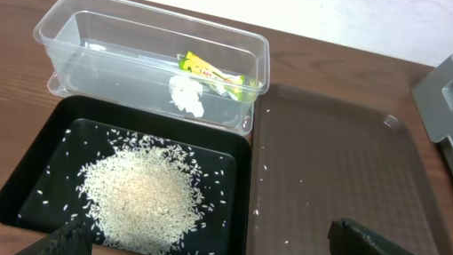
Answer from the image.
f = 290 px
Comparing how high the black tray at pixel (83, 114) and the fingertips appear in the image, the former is higher.
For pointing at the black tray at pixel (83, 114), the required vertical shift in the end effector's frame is down.
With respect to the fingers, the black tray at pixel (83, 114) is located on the left.
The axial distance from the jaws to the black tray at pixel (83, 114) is 31.4 centimeters.
